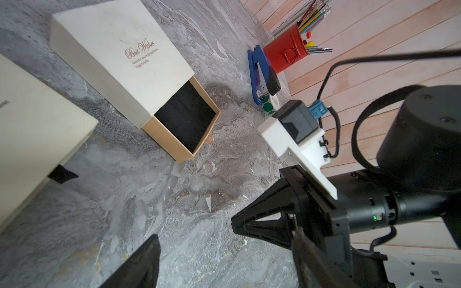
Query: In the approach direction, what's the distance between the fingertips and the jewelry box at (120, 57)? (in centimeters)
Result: 9.9 centimeters in the pointing direction.
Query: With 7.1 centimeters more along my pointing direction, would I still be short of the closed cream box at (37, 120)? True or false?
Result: False
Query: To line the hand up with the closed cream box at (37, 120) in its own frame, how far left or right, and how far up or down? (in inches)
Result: Move the gripper 4.5 inches left and 2.3 inches up.
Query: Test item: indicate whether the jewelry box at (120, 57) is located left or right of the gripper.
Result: The answer is left.
